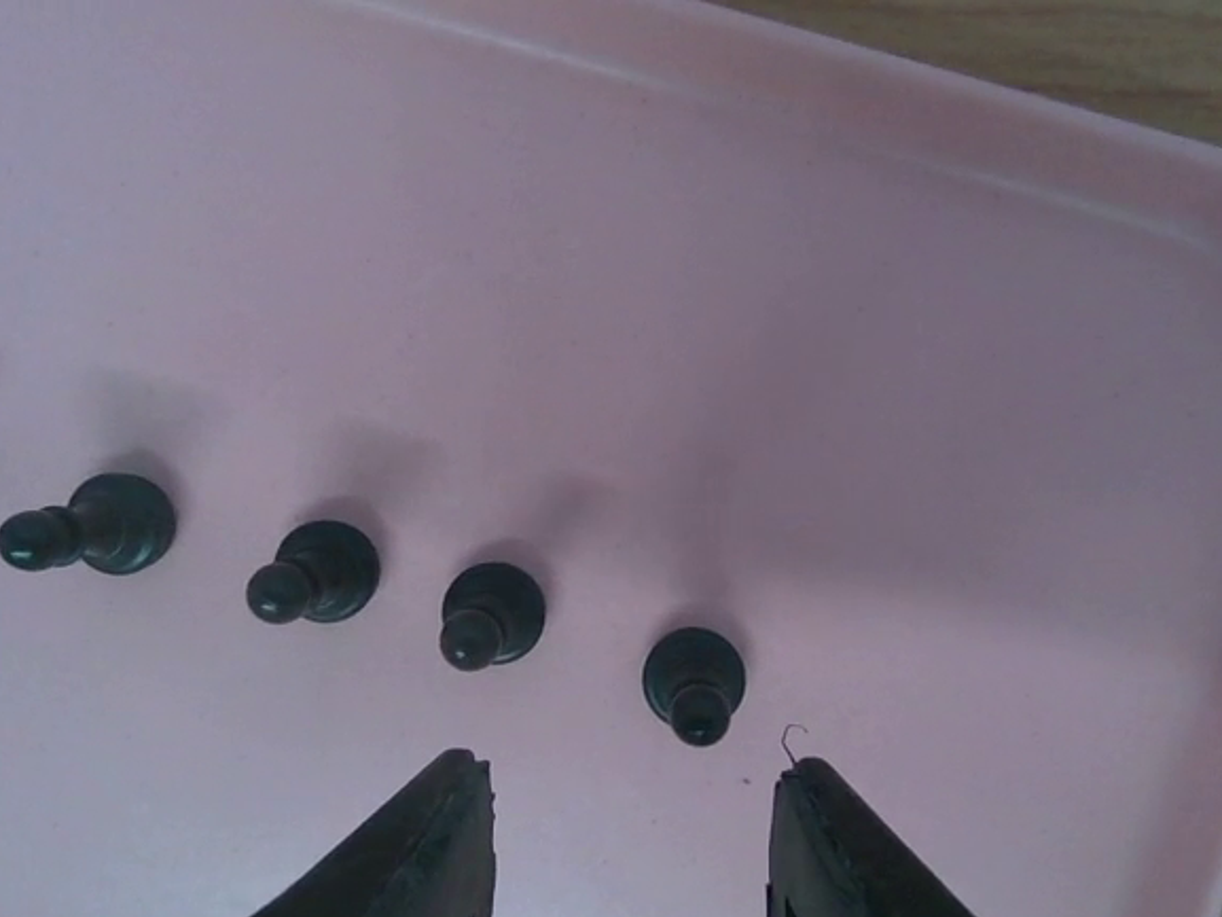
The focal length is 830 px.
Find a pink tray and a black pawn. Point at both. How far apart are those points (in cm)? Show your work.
Pink tray: pixel (879, 365), depth: about 12.5 cm
Black pawn: pixel (117, 524), depth: about 12.2 cm
Difference in the image plane: about 11.6 cm
Depth difference = 12.5 - 12.2 = 0.3 cm
Straight-line distance = sqrt(difference in the image plane^2 + depth difference^2) = sqrt(11.6^2 + 0.3^2) = 11.6 cm
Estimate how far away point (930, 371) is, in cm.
12.5
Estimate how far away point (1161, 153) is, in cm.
11.5
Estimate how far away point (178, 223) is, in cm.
12.6
